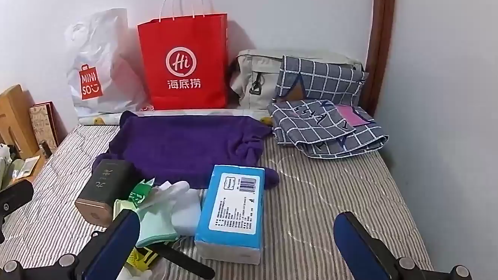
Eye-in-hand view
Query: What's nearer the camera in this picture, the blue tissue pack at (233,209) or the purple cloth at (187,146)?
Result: blue tissue pack
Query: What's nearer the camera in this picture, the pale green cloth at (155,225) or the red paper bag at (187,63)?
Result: pale green cloth
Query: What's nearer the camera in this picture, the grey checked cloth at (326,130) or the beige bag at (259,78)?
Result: grey checked cloth
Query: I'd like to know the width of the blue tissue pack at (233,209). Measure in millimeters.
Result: 91
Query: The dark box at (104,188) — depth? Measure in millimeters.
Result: 352
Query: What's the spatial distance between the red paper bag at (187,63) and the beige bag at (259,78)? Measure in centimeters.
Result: 19.9
